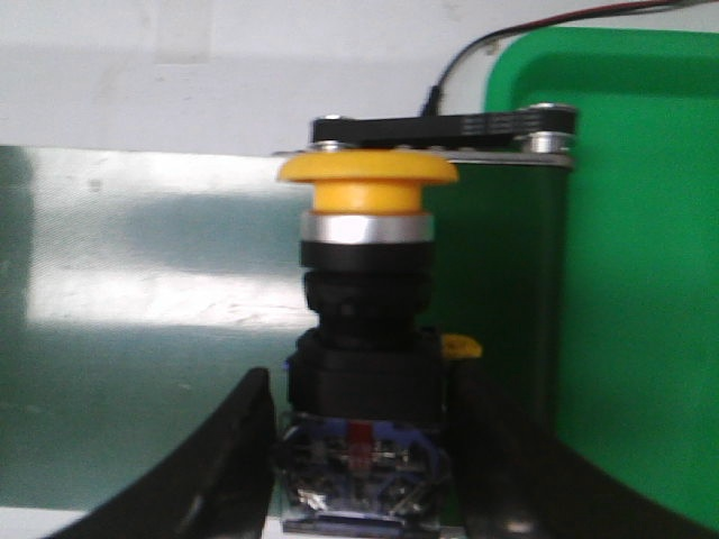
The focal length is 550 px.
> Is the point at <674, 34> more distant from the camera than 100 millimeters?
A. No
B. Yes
B
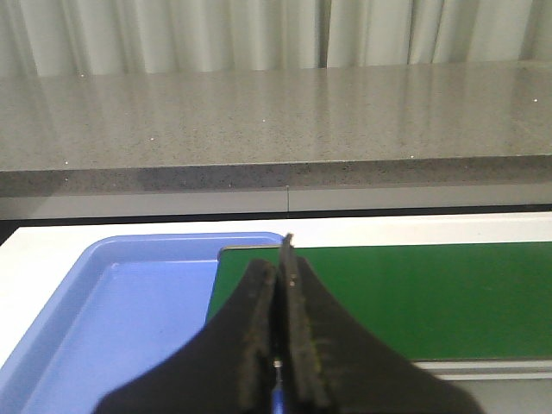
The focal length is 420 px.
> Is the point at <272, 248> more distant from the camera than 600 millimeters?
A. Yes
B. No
B
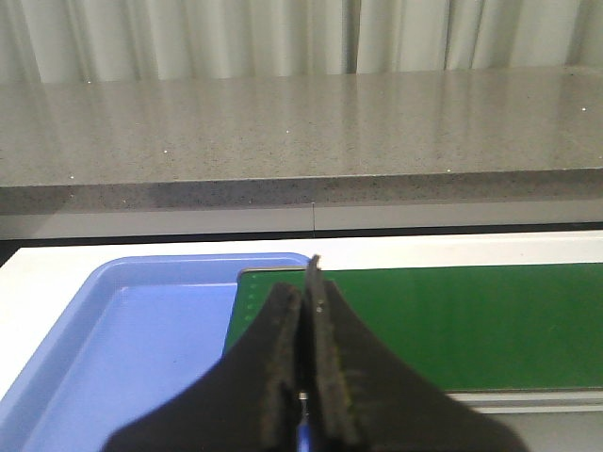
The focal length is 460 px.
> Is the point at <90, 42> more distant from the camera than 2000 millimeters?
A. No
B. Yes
A
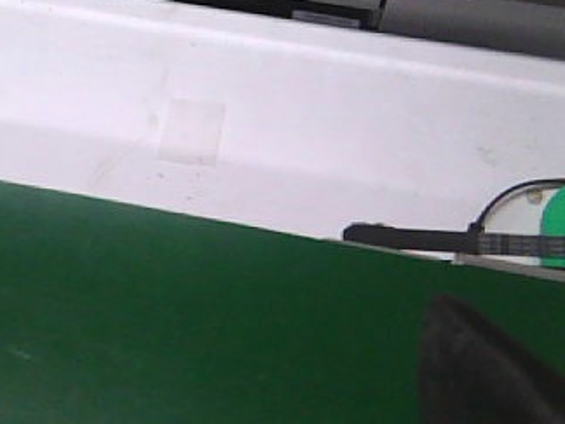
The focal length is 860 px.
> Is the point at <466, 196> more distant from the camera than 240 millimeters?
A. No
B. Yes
B
